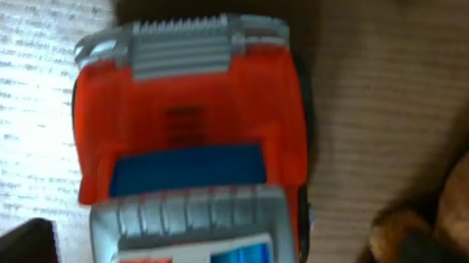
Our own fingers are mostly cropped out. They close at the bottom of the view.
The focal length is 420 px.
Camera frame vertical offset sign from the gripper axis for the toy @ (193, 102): up
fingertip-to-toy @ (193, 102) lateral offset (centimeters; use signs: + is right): -0.6
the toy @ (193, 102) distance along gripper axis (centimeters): 1.5
